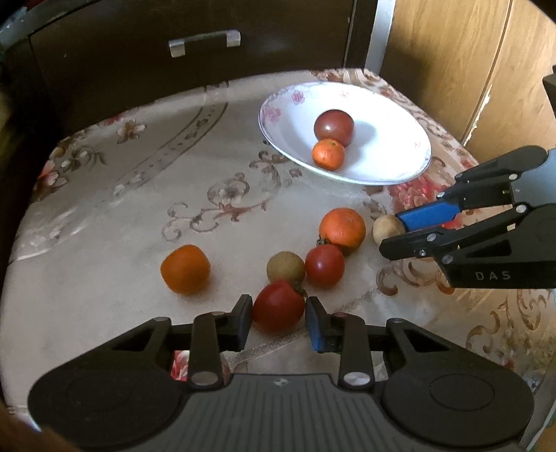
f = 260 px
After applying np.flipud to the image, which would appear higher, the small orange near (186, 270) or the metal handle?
The small orange.
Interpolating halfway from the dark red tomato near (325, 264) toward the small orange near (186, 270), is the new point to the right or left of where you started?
Left.
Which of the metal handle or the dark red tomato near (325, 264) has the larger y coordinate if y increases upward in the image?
The metal handle.
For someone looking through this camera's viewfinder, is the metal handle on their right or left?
Left.
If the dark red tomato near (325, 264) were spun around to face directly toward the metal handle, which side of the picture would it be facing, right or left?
Left.
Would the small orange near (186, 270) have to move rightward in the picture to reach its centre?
Yes.
